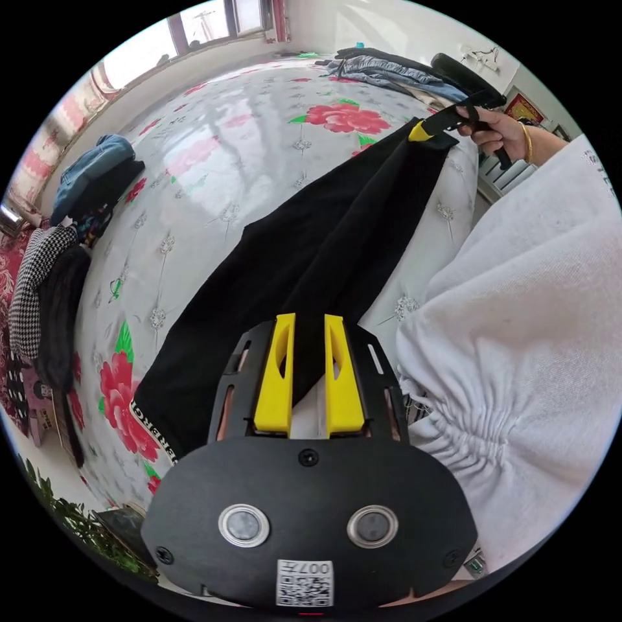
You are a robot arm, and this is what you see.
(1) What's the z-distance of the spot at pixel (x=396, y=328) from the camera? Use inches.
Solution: 8.7 inches, roughly.
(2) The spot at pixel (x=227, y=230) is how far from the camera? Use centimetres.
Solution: Approximately 25.2 centimetres.
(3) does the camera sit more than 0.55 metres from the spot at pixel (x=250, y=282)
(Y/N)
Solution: N
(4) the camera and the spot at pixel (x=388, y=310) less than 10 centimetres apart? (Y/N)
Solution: N
